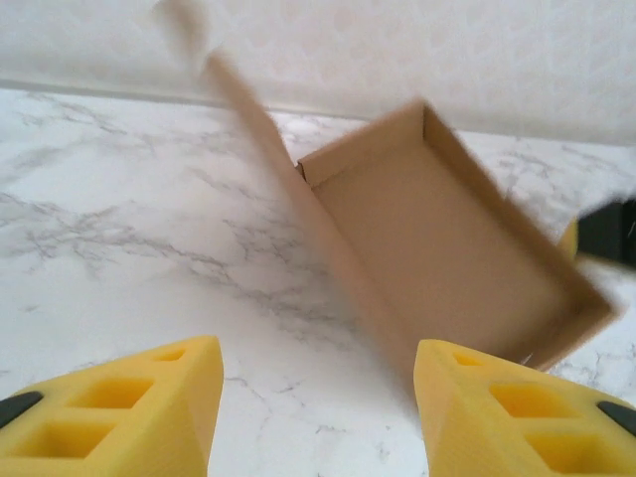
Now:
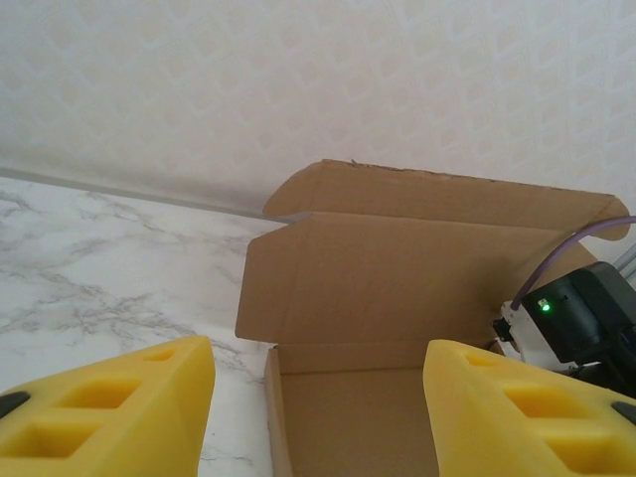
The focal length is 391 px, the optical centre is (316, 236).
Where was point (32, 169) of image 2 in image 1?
out of view
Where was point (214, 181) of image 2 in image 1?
[179, 66]
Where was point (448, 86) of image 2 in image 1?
out of view
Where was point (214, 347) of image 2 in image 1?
[195, 261]
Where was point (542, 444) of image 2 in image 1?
on the gripper
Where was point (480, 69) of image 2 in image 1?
out of view
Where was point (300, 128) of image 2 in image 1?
out of view
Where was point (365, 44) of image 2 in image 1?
out of view
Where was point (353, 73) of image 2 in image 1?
out of view
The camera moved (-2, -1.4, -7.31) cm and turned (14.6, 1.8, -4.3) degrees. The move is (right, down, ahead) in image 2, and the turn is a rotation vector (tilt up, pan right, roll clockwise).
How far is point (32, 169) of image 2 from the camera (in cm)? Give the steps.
Same point in image 1: out of view, so can't triangulate
Depth by eye ~ 55.6 cm
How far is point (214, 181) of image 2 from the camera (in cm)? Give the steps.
Same point in image 1: (179, 66)
Lens distortion: small
Corrected for the turn = (179, 66) rotated by (-14.6, -1.8, 4.3) degrees = (185, 164)
Shift in x = 185 - 214 = -29 px
Pixels from centre = 185 - 316 = -131 px
Depth = (focal length * move right - pixels from centre * move ahead) / shift = (391 * (-2) - (-131) * (-7.31)) / (-29) = (-782 - 957.61) / (-29) = -1739.61 / (-29) = 60.0 cm
